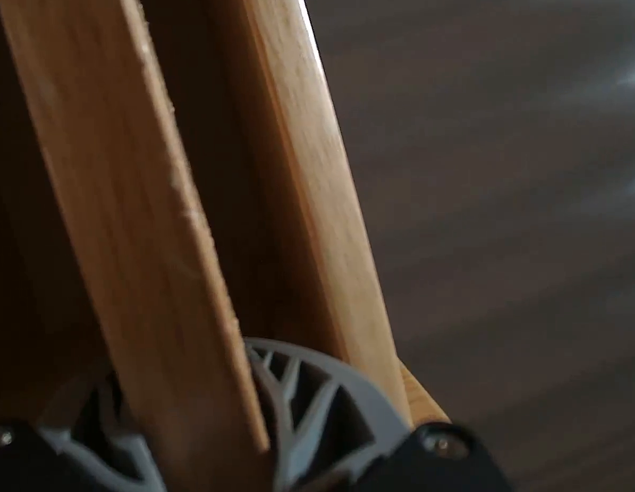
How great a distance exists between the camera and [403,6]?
37.70 inches

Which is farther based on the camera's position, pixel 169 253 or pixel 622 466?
pixel 622 466

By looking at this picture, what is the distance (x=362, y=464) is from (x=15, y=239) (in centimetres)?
37.4

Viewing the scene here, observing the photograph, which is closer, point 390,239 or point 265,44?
point 265,44

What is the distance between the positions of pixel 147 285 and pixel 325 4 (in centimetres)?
94.9

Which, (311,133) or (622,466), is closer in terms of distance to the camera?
(311,133)

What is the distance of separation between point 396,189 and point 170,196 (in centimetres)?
96.1

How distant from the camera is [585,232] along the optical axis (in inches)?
45.53

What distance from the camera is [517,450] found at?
119.6 cm

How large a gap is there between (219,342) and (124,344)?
0.051 feet

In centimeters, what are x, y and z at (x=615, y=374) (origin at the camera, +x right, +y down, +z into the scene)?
(70.0, 30.5, 124.7)

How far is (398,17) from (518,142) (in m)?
0.35

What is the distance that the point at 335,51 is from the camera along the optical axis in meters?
0.94

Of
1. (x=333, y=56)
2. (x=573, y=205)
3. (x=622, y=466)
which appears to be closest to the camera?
(x=333, y=56)

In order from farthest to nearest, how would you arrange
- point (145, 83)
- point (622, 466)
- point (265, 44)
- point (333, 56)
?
point (622, 466) → point (333, 56) → point (265, 44) → point (145, 83)

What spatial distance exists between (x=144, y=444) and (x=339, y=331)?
5.9 cm

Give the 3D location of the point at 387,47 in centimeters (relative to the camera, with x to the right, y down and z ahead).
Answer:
(14.0, -37.1, 96.4)

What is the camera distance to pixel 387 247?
1.03 metres

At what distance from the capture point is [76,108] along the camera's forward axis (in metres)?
0.07

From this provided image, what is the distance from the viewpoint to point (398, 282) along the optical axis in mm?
1046

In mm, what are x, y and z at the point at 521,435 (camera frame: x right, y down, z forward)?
(453, 421, 1190)

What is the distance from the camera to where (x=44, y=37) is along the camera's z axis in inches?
2.76

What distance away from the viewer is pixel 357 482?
76 millimetres
